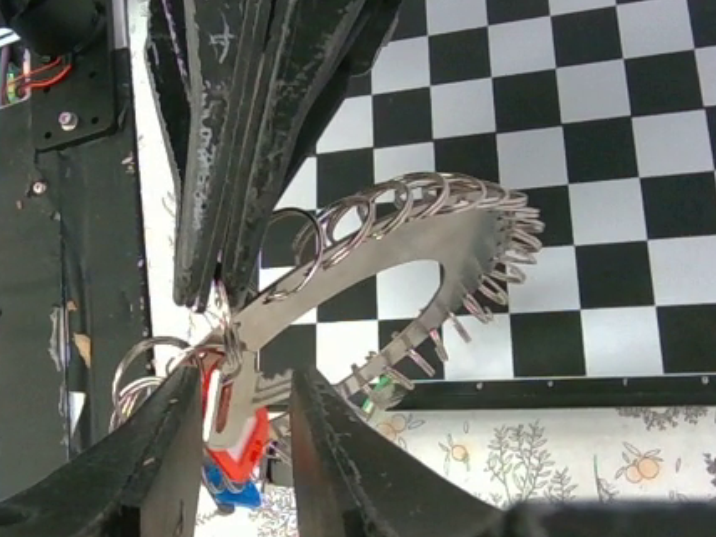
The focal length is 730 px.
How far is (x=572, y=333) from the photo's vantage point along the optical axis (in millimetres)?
397

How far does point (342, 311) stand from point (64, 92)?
0.930 ft

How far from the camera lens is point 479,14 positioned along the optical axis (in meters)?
0.461

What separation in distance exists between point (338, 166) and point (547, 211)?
0.124m

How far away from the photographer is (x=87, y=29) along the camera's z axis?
52.6 centimetres

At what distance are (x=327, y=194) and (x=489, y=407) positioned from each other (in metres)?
0.156

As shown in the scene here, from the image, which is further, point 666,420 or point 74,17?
point 74,17

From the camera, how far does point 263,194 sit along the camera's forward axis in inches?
5.67

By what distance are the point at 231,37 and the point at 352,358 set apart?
29.4cm

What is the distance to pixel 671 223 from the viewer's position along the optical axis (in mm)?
404

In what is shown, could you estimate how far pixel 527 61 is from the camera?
446 mm

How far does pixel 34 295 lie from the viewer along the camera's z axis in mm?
486

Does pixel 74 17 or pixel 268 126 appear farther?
pixel 74 17

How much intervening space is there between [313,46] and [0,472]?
1.404 feet

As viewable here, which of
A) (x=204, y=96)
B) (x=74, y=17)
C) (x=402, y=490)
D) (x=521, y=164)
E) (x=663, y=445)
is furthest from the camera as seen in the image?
(x=74, y=17)

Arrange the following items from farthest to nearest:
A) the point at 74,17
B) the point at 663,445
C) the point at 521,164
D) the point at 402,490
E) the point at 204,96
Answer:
the point at 74,17, the point at 521,164, the point at 663,445, the point at 204,96, the point at 402,490

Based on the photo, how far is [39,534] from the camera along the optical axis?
0.119 feet

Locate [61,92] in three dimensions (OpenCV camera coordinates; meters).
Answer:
(-0.225, -0.134, 0.527)

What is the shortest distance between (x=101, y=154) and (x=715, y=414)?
1.362ft

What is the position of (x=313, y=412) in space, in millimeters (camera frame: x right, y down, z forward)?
(-7, 23, 113)

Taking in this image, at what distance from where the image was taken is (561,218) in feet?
1.360

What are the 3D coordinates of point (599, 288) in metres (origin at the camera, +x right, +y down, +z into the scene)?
(0.124, 0.011, 0.401)
